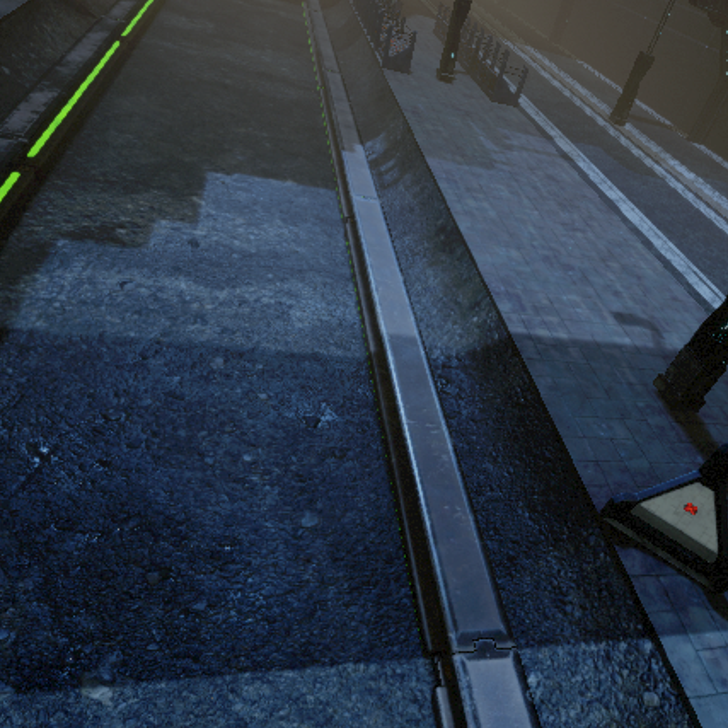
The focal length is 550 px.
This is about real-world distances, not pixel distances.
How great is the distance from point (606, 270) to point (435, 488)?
750cm

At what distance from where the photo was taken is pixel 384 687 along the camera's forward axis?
5.14 meters

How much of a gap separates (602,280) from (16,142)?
37.1 ft

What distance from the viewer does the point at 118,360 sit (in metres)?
8.25

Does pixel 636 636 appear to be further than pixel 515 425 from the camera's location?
No

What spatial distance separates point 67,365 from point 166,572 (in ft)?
11.8

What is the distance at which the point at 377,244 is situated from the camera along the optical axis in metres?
11.0

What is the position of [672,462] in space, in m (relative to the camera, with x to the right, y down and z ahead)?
(4.23, 1.35, 6.94)

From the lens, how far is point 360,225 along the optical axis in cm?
1150

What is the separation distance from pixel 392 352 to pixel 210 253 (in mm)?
4598

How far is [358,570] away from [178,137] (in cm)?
1264

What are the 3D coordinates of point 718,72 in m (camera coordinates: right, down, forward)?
(15.29, -12.39, 23.59)

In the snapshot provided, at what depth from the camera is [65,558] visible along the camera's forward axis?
5.78 m

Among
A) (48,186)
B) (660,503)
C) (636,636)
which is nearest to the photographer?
(636,636)

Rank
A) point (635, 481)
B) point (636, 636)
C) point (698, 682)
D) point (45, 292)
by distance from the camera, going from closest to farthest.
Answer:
point (698, 682) → point (636, 636) → point (635, 481) → point (45, 292)

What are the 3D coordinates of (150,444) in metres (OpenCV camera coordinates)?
(-2.65, 1.05, 7.15)

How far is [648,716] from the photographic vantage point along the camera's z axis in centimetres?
457

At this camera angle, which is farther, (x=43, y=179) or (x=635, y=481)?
(x=43, y=179)

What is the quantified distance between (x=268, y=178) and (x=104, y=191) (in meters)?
3.74

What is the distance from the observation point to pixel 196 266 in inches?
415

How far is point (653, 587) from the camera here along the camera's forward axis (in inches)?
208

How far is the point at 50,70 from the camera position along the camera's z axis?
14.4 meters

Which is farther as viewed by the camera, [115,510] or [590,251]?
[590,251]
